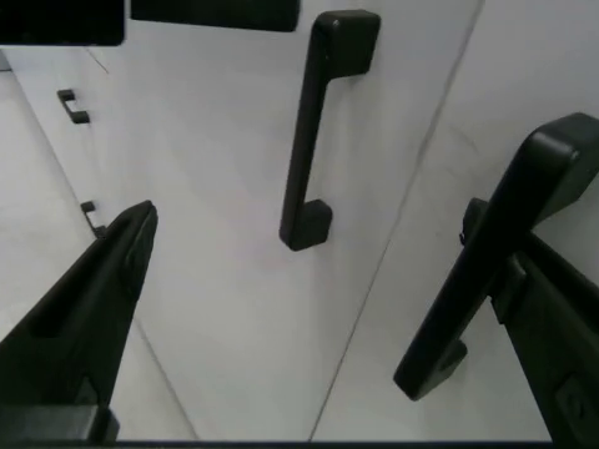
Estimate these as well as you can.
am i right that the surface at x=181, y=206 is further from camera than the door handles at x=313, y=124
yes
Judging by depth only, is the surface at x=346, y=62 nearer to the viewer than the surface at x=200, y=278?
yes
What depth would a depth sensor at the camera report for the surface at x=343, y=205? Use a full sentence.
The camera sees the surface at x=343, y=205 at a depth of 15.9 centimetres.
Which one is deeper in the image, the surface at x=469, y=356 or the surface at x=250, y=420? Use a full sentence.
For the surface at x=250, y=420 versus the surface at x=469, y=356, the deeper object is the surface at x=250, y=420.
What's the depth of the surface at x=372, y=117 in this frame? Use a full sentence.
In camera coordinates, the surface at x=372, y=117 has a depth of 13.5 centimetres.
